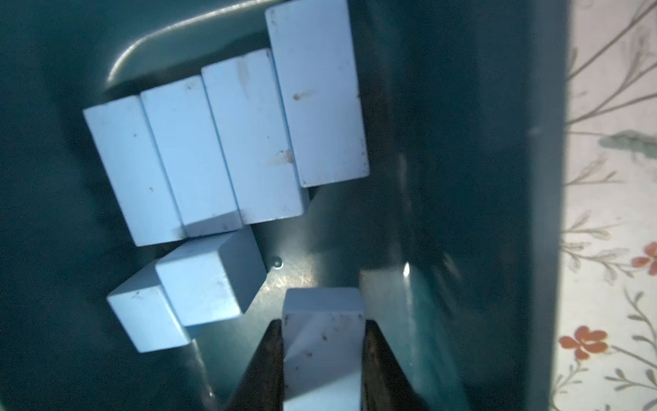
In the comparison between the surface at x=568, y=239 and the surface at x=65, y=15, the closer to the camera is the surface at x=65, y=15.
Taking depth into account, the surface at x=363, y=193 and the surface at x=585, y=249 are 10 cm apart.
The photo places the surface at x=363, y=193 at a depth of 11 cm.
The estimated depth of the surface at x=73, y=275 from the camera is 10 cm.
From the viewpoint of this photo, the surface at x=124, y=287 is 11 cm away.
The surface at x=585, y=249 appears at a camera distance of 11 cm.
A string stretched from the surface at x=124, y=287 to the surface at x=257, y=148 would measure 9 cm.
